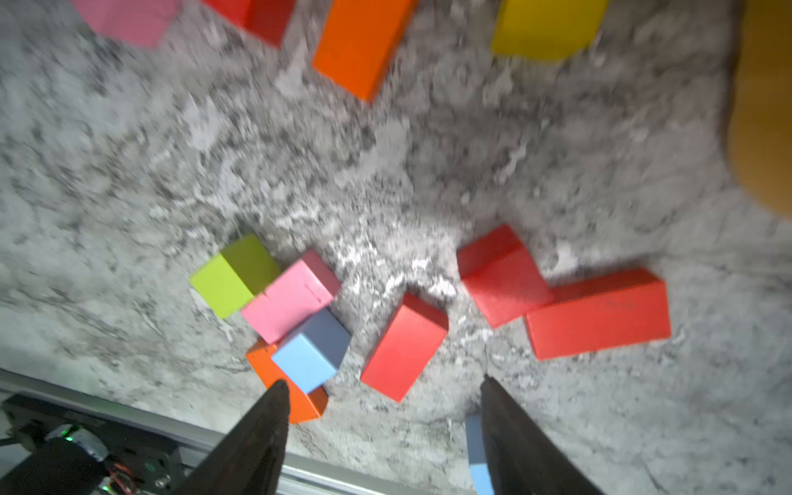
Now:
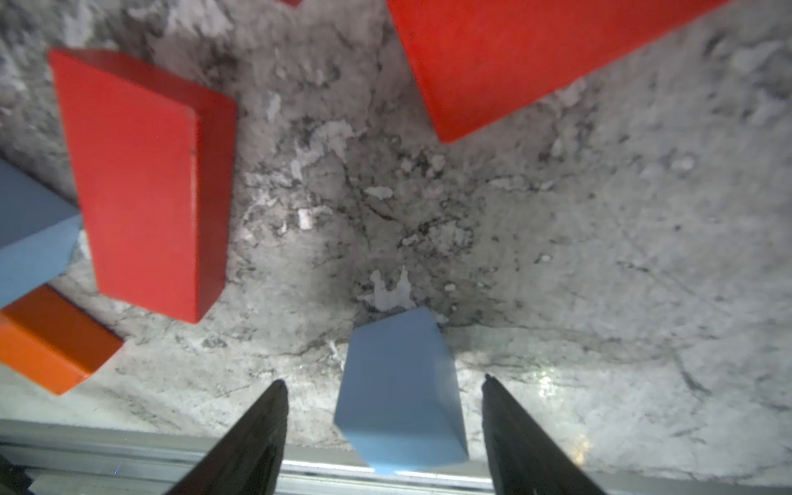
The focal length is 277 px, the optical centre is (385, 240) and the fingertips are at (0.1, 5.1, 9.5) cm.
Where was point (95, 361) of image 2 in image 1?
[320, 408]
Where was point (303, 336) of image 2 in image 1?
[435, 414]
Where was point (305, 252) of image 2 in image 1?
[453, 374]
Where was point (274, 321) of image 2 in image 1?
[422, 403]
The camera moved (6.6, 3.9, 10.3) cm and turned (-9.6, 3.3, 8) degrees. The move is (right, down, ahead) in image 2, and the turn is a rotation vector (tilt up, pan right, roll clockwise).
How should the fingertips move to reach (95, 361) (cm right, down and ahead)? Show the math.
Match in image 1: (320, 408)
Lens distortion: small
Without the rotation = (320, 408) rotated by (9.6, -3.3, -8) degrees = (328, 359)
Parallax in x = 328 - 95 = 233 px
Pixels from centre = 328 - 385 = -57 px
Depth = (focal length * move right - pixels from centre * move ahead) / parallax = (277 * 6.6 - (-57) * 10.3) / 233 = (1828.2 - (-587.1)) / 233 = 2415.3 / 233 = 10.4 cm
Right of the camera ≈ -10.9 cm
Down from the camera ≈ 4.3 cm
From the fingertips = (right, down, depth) - fingertips = (-10.9, 4.3, 10.4) - (0.1, 5.1, 9.5) = (-11.0, -0.8, 0.9) cm
Would the fingertips close on that exact spot? no
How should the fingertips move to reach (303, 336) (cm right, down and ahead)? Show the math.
Match in image 1: (435, 414)
Lens distortion: small
Without the rotation = (435, 414) rotated by (9.6, -3.3, -8) degrees = (434, 347)
Parallax in x = 434 - 303 = 131 px
Pixels from centre = 434 - 385 = 49 px
Depth = (focal length * move right - pixels from centre * move ahead) / parallax = (277 * 6.6 - 49 * 10.3) / 131 = (1828.2 - 504.7) / 131 = 1323.5 / 131 = 10.1 cm
Right of the camera ≈ -3.0 cm
Down from the camera ≈ 3.3 cm
From the fingertips = (right, down, depth) - fingertips = (-3.0, 3.3, 10.1) - (0.1, 5.1, 9.5) = (-3.1, -1.8, 0.6) cm
Would the fingertips close on that exact spot? maybe
